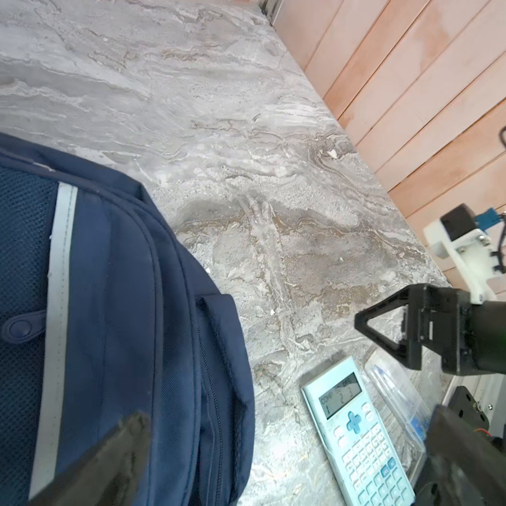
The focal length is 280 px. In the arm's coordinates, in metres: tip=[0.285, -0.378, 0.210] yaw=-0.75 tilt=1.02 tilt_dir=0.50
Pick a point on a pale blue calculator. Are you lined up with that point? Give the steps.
Pale blue calculator: at (372, 478)
Going straight down, the gripper lands at: (200, 420)
Offset right in the image ~ 0.202 m
Offset up in the image ~ -0.055 m
Image right, in the arm's axes = (cos(yaw), sin(yaw)) = (cos(-0.75), sin(-0.75)) = (0.732, -0.682)
Image up, in the arm's axes = (-sin(yaw), cos(yaw)) = (0.682, 0.732)
Move = offset right * image right + offset up * image up = 0.202 * (0.732, -0.682) + (-0.055) * (0.682, 0.732) = (0.110, -0.178) m
New position = tip + move = (0.285, -0.378) + (0.110, -0.178) = (0.395, -0.556) m
Length of the move = sqrt(0.110**2 + (-0.178)**2) = 0.209 m
Lined up (within 0.02 m)? 0.209 >= 0.02, so no
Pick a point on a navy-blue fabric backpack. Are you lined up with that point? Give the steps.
Navy-blue fabric backpack: at (63, 322)
Going straight down, the gripper lands at: (200, 420)
Offset right in the image ~ -0.087 m
Offset up in the image ~ 0.046 m
Image right, in the arm's axes = (cos(yaw), sin(yaw)) = (cos(-0.75), sin(-0.75)) = (0.732, -0.682)
Image up, in the arm's axes = (-sin(yaw), cos(yaw)) = (0.682, 0.732)
Move = offset right * image right + offset up * image up = -0.087 * (0.732, -0.682) + 0.046 * (0.682, 0.732) = (-0.032, 0.093) m
New position = tip + move = (0.285, -0.378) + (-0.032, 0.093) = (0.253, -0.285) m
Length of the move = sqrt((-0.032)**2 + 0.093**2) = 0.098 m
Lined up (within 0.02 m)? 0.098 >= 0.02, so no
